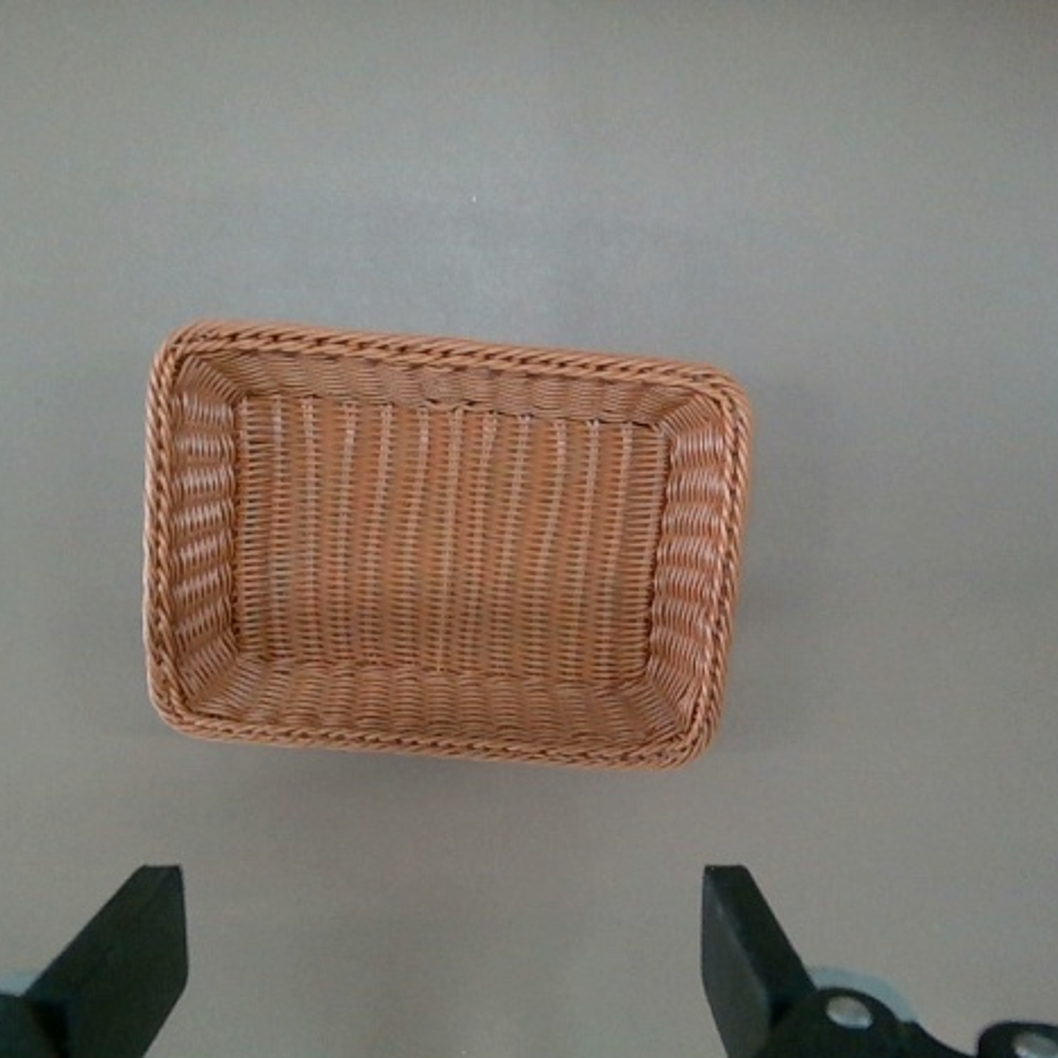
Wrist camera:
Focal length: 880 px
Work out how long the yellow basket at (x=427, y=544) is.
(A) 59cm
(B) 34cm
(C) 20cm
(B) 34cm

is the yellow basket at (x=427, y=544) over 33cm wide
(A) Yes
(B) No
(B) No

